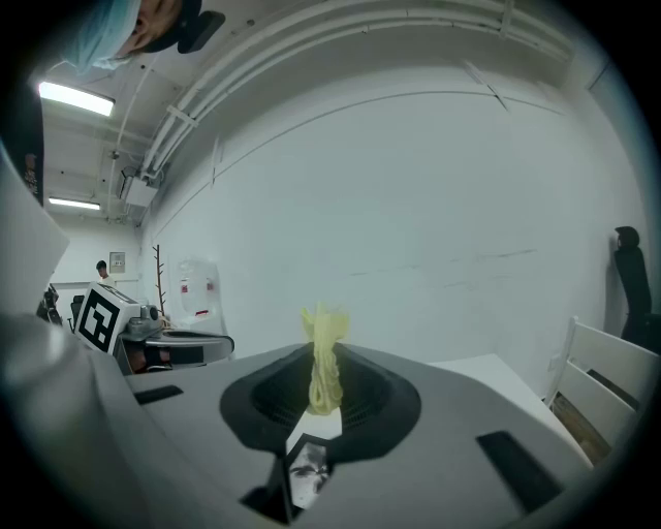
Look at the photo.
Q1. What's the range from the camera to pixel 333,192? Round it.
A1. Measured from the camera, pixel 333,192 is 0.79 metres away.

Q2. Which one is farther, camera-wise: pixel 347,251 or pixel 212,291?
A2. Of pixel 347,251 and pixel 212,291, the one farther from the camera is pixel 212,291.

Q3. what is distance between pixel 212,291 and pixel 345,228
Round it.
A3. The straight-line distance between pixel 212,291 and pixel 345,228 is 1.19 metres.

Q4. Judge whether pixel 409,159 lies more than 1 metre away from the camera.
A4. no

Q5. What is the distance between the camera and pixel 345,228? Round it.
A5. From the lens, pixel 345,228 is about 0.77 metres away.

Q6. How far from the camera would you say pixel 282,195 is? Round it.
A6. The range from the camera to pixel 282,195 is 0.91 metres.

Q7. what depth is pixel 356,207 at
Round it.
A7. The range from the camera to pixel 356,207 is 0.75 metres.

